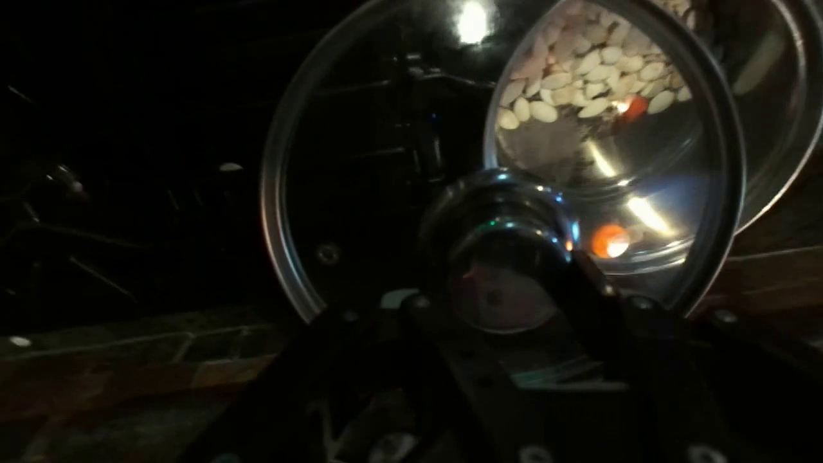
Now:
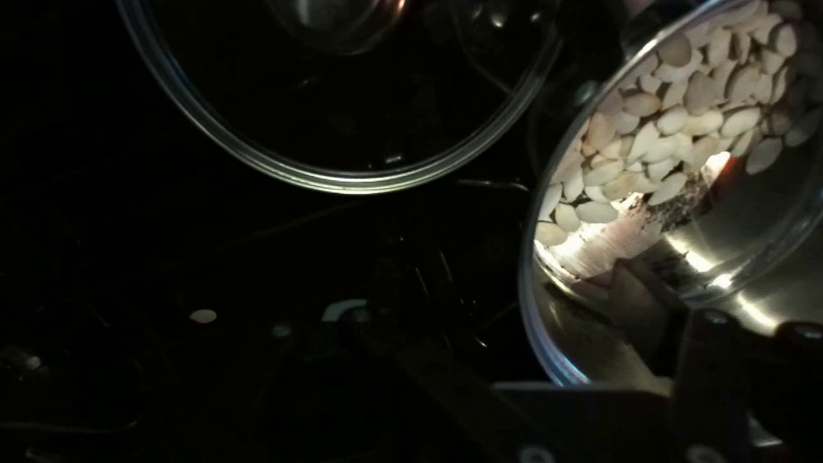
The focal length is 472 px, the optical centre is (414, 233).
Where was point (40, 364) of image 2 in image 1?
[82, 189]
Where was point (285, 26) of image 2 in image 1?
out of view
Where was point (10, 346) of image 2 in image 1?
[65, 165]
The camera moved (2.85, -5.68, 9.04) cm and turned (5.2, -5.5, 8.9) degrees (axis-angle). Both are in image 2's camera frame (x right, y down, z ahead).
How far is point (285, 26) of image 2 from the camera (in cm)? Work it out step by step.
Same point in image 1: out of view, so can't triangulate
Depth ≈ 23.5 cm
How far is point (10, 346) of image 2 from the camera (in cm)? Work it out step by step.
Same point in image 1: (65, 165)
Lens distortion: small
Without the rotation = (65, 165) rotated by (-5.2, 5.5, -8.9) degrees = (129, 259)
Disparity in x = 129 − 10 = 119 px
Pixels from centre = 129 − 414 = -285 px
Depth = (focal length × move right − pixels from centre × move ahead) / disparity = (472 × 2.85 − (-285) × 9.04) / 119 = (1345.2 − (-2576.4)) / 119 = 3921.6 / 119 = 33.0 cm
